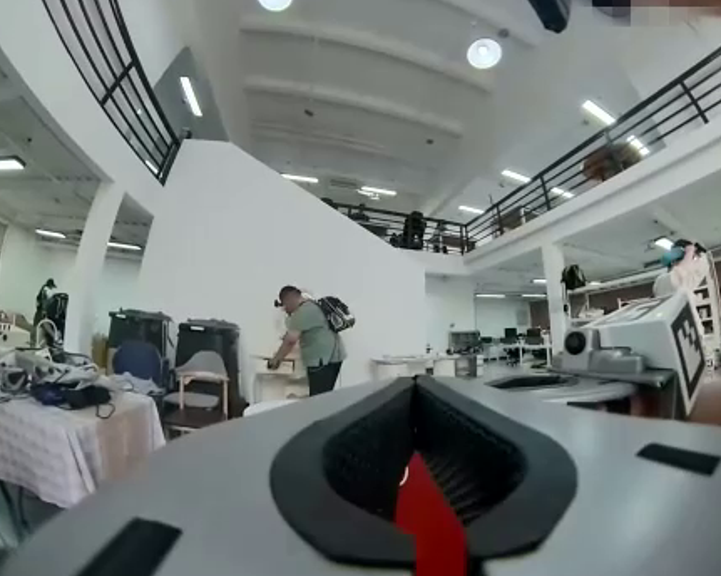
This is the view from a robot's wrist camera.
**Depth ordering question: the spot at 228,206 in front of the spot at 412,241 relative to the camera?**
Yes.

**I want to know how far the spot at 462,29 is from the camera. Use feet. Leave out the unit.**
8

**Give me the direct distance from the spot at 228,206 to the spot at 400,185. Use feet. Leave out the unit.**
15

